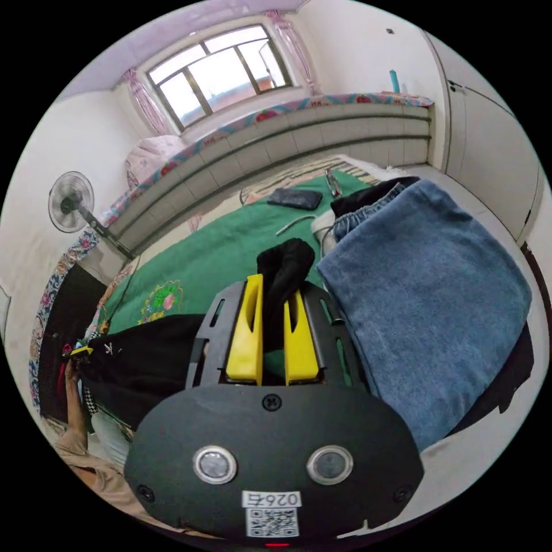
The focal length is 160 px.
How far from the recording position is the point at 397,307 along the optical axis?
0.201 metres

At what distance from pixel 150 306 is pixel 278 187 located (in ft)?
2.440

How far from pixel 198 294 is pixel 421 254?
21.34 inches

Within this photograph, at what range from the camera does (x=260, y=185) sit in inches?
28.88

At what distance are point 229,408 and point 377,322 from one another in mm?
234

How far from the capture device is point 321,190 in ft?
1.696

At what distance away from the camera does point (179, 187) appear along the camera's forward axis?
108.5cm

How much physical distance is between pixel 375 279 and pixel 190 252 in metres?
0.626

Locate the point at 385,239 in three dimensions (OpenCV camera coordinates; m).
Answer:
(0.182, -0.068, 0.231)

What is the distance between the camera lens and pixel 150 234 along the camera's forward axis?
4.341 feet

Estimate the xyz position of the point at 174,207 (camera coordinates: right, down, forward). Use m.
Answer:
(-0.927, -0.652, 1.214)

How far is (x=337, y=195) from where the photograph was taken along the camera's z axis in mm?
469

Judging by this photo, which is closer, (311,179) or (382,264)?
(382,264)

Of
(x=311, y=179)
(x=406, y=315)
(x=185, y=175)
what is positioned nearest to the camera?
(x=406, y=315)

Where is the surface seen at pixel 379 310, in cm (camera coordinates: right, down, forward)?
(15.5, 4.5, 21.3)

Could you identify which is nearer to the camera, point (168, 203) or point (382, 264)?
point (382, 264)

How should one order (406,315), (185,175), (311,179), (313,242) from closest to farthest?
(406,315) → (313,242) → (311,179) → (185,175)

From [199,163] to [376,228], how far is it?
4.432 ft

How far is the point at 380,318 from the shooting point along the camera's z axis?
208 millimetres

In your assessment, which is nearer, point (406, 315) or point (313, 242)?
point (406, 315)

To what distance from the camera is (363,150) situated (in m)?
1.082

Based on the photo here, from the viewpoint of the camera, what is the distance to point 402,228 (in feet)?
0.723

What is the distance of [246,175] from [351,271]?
4.278ft
